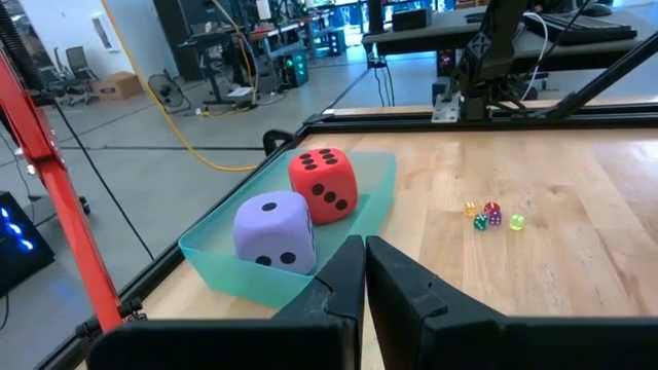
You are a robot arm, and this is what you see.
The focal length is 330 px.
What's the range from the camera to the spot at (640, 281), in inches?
12.2 in

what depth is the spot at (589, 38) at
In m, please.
0.853 m

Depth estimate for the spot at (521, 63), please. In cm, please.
89.6 cm

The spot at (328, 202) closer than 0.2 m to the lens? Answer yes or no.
no

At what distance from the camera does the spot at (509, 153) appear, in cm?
55.6 cm

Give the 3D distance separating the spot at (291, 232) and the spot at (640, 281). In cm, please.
33.3 cm

